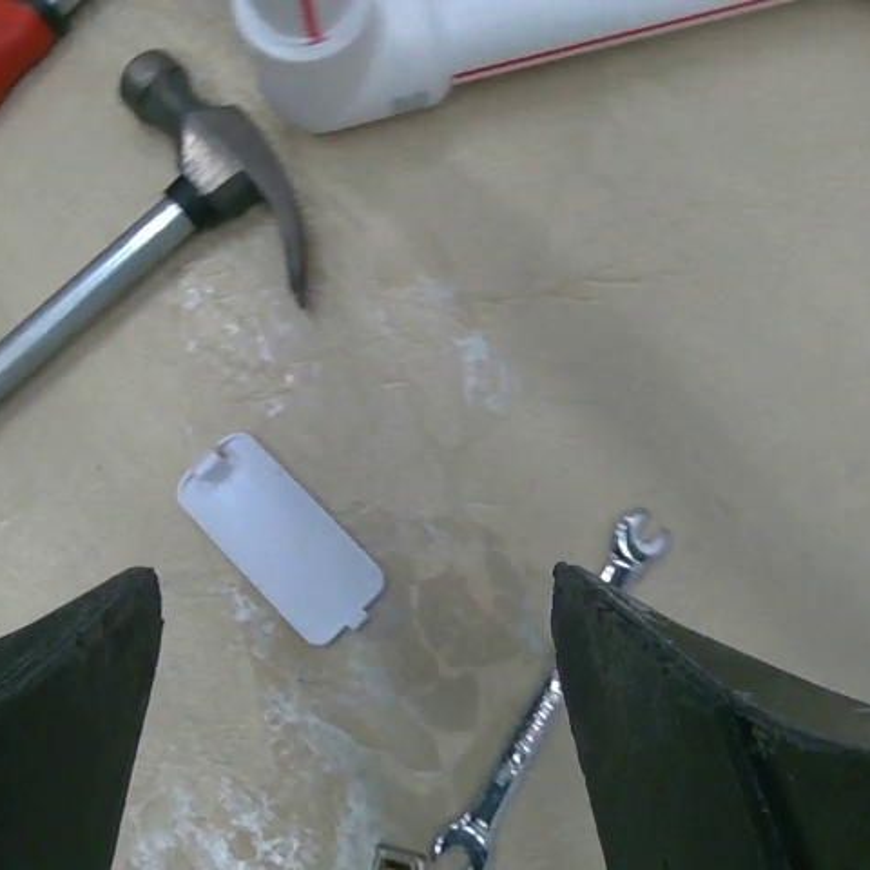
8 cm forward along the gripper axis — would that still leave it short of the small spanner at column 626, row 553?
No.
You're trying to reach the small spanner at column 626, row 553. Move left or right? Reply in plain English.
Relative to the gripper, the small spanner at column 626, row 553 is on the right.
